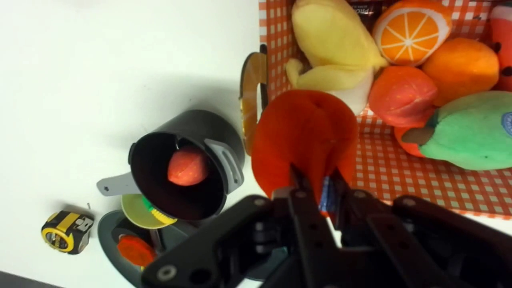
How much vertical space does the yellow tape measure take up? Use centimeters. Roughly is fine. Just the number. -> 5
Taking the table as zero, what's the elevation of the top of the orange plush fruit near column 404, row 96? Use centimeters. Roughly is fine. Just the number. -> 7
